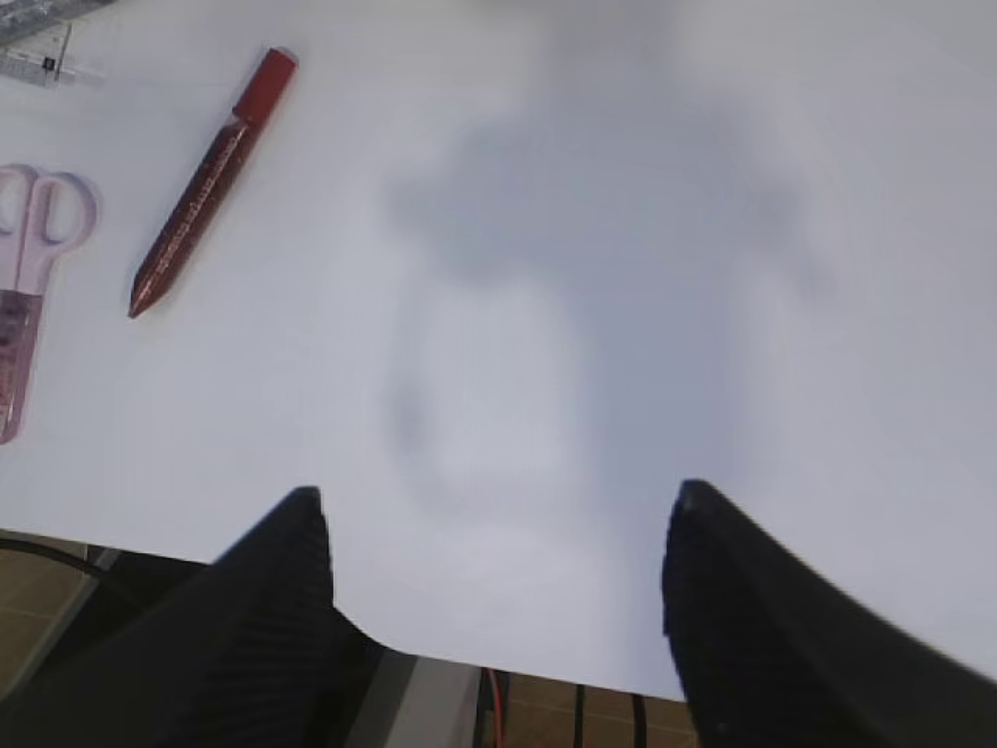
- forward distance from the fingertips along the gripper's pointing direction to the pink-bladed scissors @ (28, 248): 9.1 in
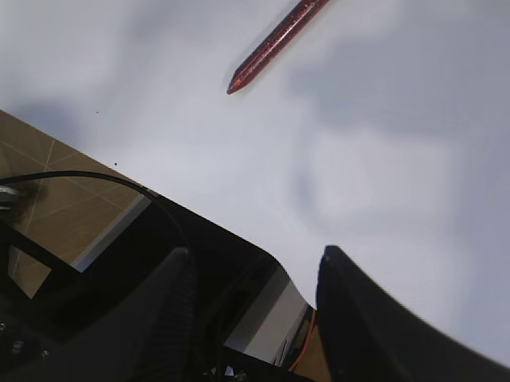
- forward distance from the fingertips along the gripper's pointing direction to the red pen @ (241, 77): 7.9 in
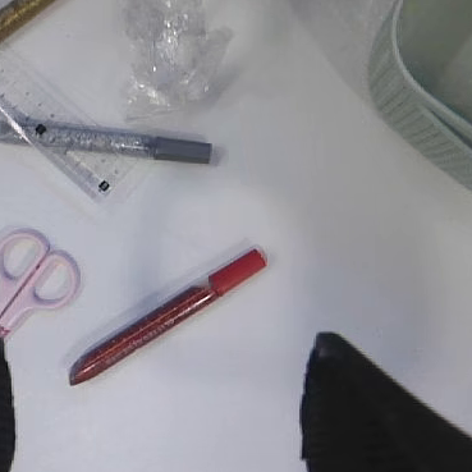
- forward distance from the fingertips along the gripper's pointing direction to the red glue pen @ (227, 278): 8.2 in
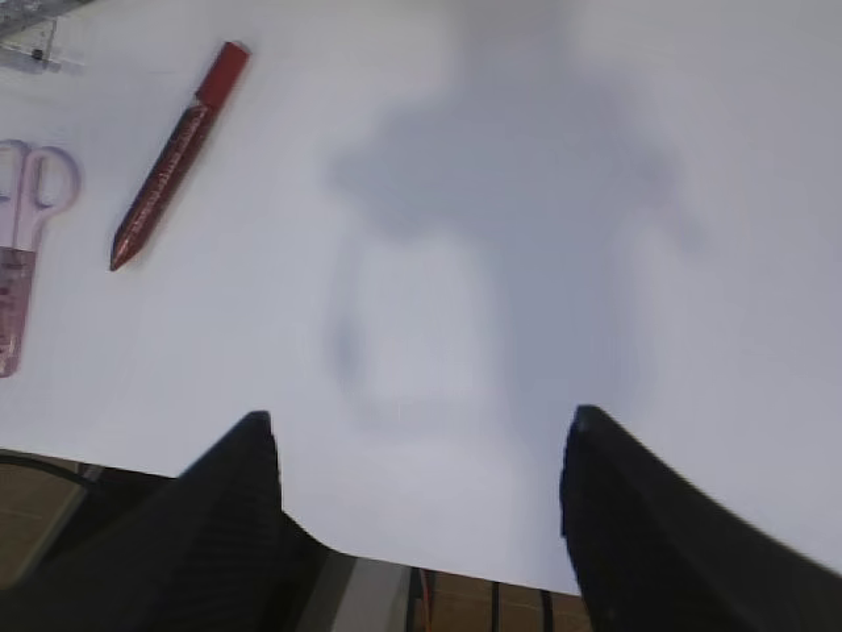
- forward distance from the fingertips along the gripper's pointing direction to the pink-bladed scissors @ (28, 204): 9.0 in
